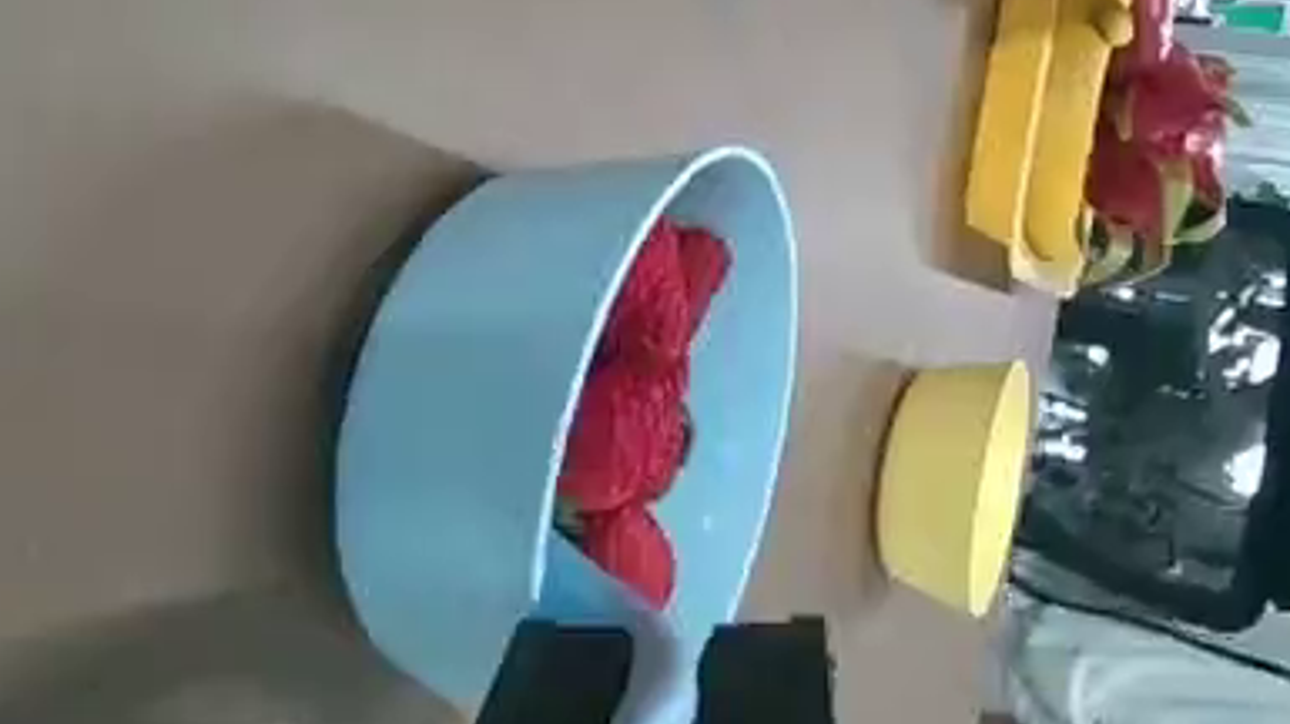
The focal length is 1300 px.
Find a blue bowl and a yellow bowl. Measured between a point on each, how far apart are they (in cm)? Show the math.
Blue bowl: pixel (480, 346), depth ≈ 19.5 cm
Yellow bowl: pixel (963, 420), depth ≈ 55.4 cm
Difference across the image ≈ 14.0 cm
Depth difference = 55.4 - 19.5 = 35.9 cm
Distance = √(difference across the image² + depth difference²) = √(14.0² + 35.9²) = 38.5 cm
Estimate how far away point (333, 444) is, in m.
0.22
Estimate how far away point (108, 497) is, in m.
0.18
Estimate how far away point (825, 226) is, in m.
0.45
